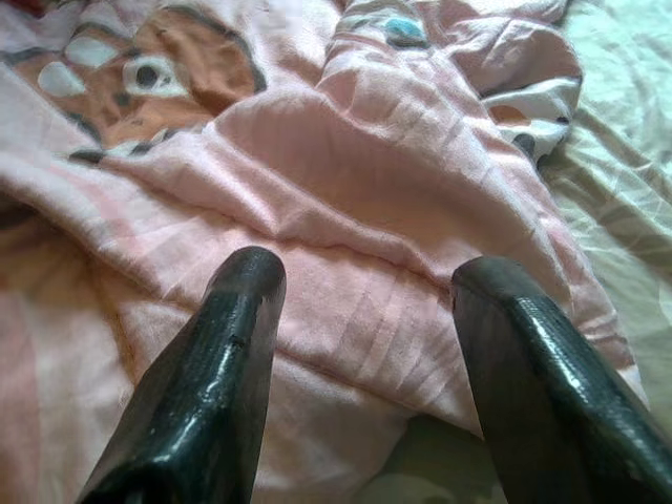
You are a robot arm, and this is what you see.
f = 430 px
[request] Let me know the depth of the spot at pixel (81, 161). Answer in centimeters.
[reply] I'd estimate 18.1 cm.
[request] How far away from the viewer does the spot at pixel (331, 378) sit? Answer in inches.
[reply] Looks like 5.9 in.
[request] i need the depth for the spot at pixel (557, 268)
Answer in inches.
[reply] Estimated at 7.4 in.
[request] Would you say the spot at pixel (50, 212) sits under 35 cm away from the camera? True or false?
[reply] true
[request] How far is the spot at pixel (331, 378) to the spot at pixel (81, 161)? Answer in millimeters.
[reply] roughly 140 mm
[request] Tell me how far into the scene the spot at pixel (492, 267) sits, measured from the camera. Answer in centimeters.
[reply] About 9.1 cm.
